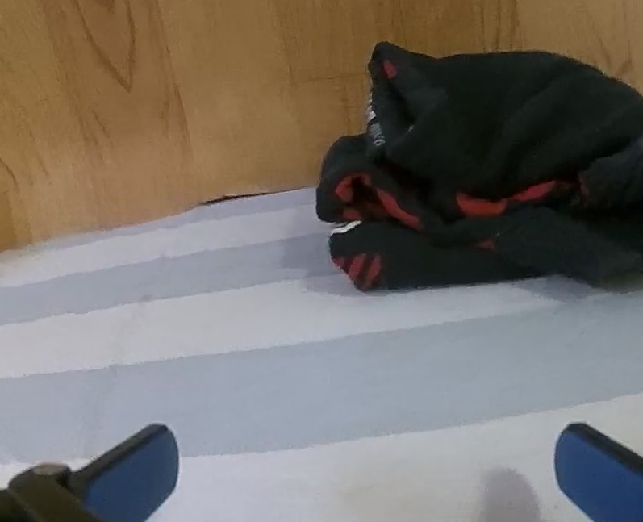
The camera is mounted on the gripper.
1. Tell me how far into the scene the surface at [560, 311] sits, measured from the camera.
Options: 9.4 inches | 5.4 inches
9.4 inches
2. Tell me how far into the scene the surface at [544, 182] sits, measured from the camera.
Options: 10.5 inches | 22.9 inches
10.5 inches
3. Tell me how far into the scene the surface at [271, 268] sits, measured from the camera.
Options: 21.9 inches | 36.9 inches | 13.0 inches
13.0 inches
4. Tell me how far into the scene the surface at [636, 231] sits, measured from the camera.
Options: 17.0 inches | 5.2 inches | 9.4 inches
9.4 inches
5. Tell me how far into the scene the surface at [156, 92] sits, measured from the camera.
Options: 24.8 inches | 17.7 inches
17.7 inches
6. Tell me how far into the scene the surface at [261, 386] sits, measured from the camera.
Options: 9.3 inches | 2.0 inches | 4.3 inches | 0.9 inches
9.3 inches
